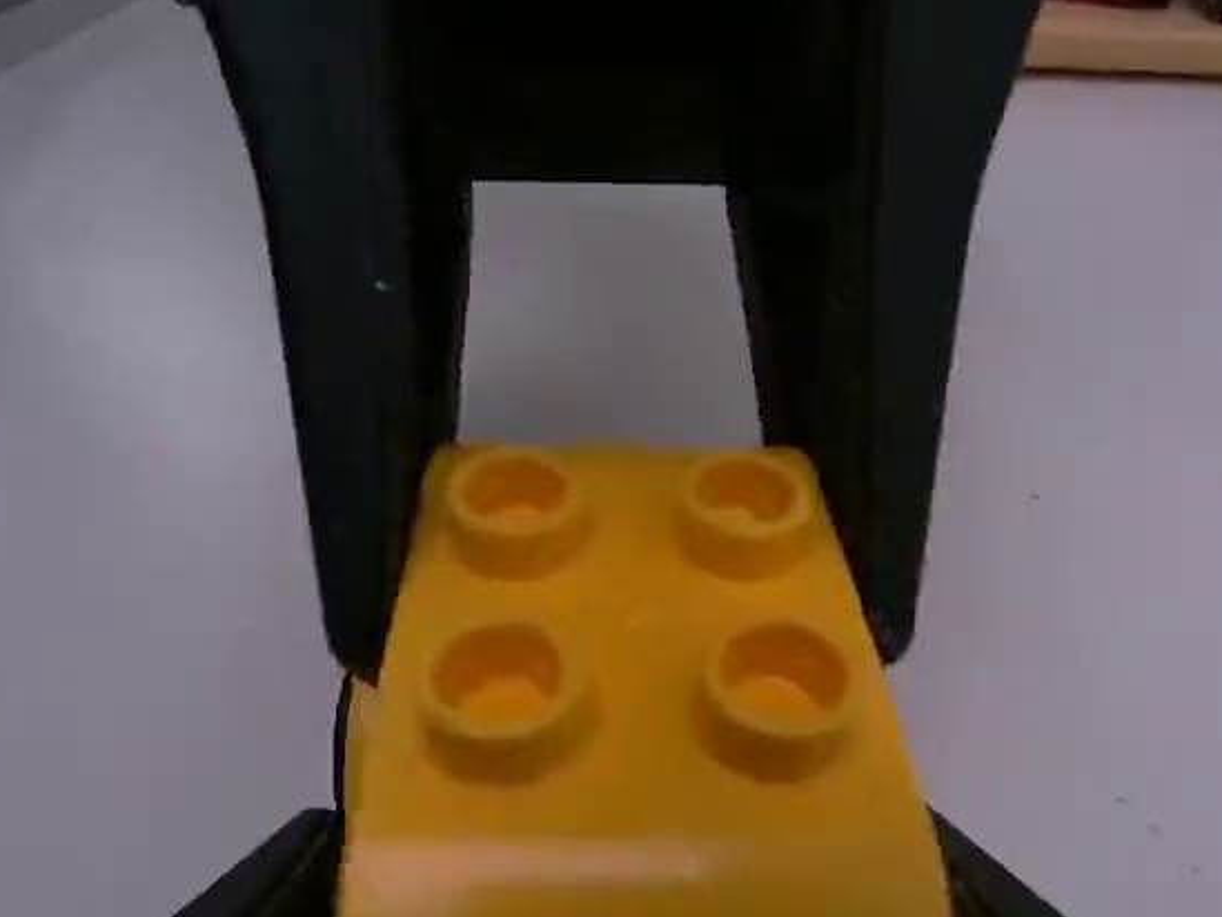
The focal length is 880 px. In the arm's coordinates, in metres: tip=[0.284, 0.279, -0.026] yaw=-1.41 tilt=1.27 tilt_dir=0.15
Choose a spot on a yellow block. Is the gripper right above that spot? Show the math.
Yellow block: pixel (639, 835)
Spot straight below the gripper: (621, 855)
Error right in the image ≈ 0.000 m
Error up in the image ≈ -0.021 m, after correcting for the viewing angle (in raw pixels, the point is above the landing spot)
Image right, in the arm's axes = (cos(yaw), sin(yaw)) = (cos(-1.41), sin(-1.41)) = (0.160, -0.987)
Image up, in the arm's axes = (-sin(yaw), cos(yaw)) = (0.987, 0.160)
Move = error right × image right + error up × image up = 0.000 × (0.160, -0.987) + (-0.021) × (0.987, 0.160) = (-0.021, -0.003) m
New position = tip + move = (0.284, 0.279) + (-0.021, -0.003) = (0.263, 0.276) m
Length of the move = √((-0.021)² + (-0.003)²) = 0.021 m
Lined up (within 0.02 m)? 0.021 ≥ 0.02, so no
